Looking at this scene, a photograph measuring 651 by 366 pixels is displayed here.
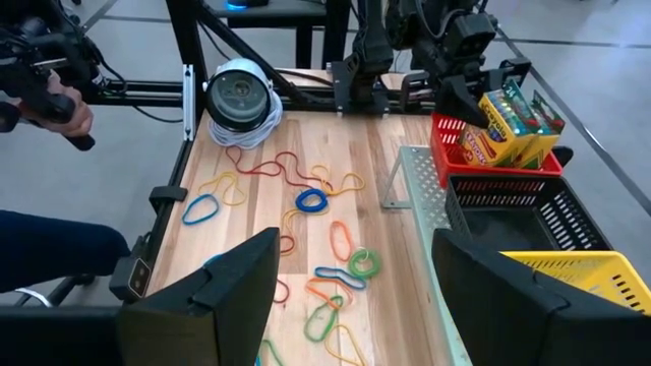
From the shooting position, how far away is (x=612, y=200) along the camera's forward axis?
1.881 m

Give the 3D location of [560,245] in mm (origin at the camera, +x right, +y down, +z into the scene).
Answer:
(286, 74, 401)

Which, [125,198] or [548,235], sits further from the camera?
[125,198]

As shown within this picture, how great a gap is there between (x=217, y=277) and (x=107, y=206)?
1.807 meters

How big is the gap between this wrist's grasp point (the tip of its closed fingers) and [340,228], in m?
0.461

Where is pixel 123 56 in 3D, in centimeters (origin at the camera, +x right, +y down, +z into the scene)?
(-157.9, -100.0, 254.3)

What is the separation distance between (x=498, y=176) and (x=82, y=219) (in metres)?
1.732

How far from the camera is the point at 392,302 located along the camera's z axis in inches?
19.22

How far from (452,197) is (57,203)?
1845 mm

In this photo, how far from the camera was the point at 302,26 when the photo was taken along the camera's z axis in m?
1.033

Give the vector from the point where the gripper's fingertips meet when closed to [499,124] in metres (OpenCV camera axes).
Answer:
(0.192, -0.090, 0.276)

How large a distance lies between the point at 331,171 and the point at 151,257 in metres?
0.345

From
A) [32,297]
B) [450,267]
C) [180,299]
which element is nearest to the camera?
[180,299]

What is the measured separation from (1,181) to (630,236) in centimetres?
322.7

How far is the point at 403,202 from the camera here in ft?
2.007

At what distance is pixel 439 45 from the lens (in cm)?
46.5

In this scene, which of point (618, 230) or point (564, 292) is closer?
point (564, 292)

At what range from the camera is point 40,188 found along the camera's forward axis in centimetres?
161.4

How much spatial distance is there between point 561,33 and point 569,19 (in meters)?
0.478

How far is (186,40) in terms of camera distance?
63.1cm

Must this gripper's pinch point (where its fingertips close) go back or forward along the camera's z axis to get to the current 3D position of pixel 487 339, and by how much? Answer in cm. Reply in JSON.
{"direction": "back", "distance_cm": 3.3}

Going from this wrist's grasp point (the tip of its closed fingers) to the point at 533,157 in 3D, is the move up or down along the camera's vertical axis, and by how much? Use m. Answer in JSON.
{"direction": "up", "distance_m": 0.053}

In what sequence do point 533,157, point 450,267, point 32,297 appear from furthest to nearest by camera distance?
point 32,297 → point 533,157 → point 450,267

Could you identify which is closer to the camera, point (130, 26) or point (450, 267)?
point (450, 267)

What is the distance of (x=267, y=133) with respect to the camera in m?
0.687

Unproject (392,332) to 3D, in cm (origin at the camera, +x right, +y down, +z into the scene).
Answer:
(9.1, 20.6, 45.9)

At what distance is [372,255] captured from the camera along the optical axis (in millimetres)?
536
